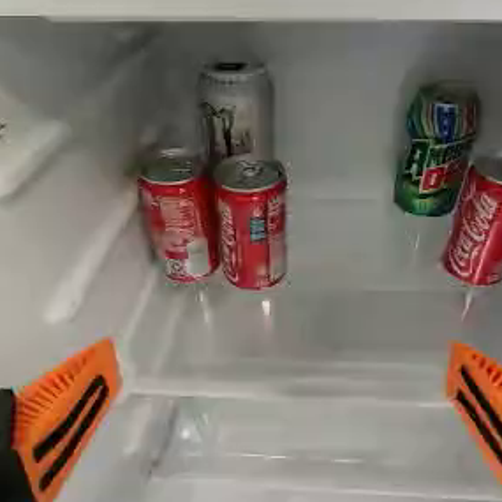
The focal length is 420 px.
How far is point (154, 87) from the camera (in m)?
0.38
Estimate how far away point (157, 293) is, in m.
0.38
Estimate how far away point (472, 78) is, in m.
0.40
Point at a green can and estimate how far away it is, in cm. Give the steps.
Location: (442, 120)
Endpoints: (426, 216), (448, 82)
Size in pixels = sqrt((448 - 426)^2 + (216 - 82)^2) = 136 px
Real size ≈ 12.7 cm
Depth = focal length * real size / size in pixels = 420 * 12.7 / 136 = 39.2 cm
